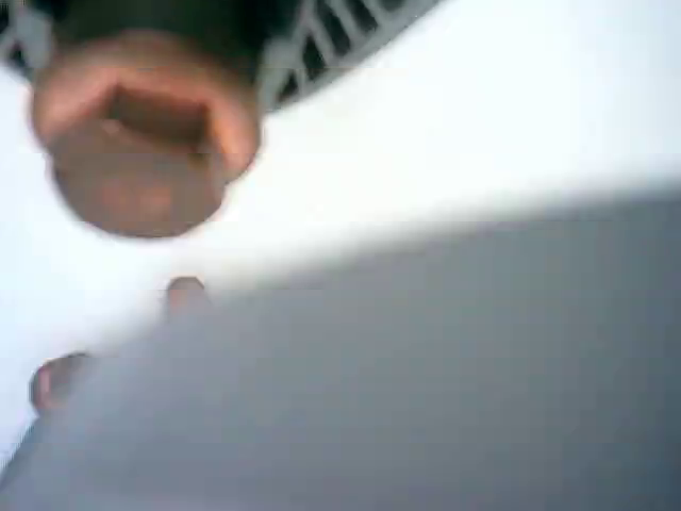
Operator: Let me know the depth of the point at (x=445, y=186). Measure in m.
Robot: 0.309 metres
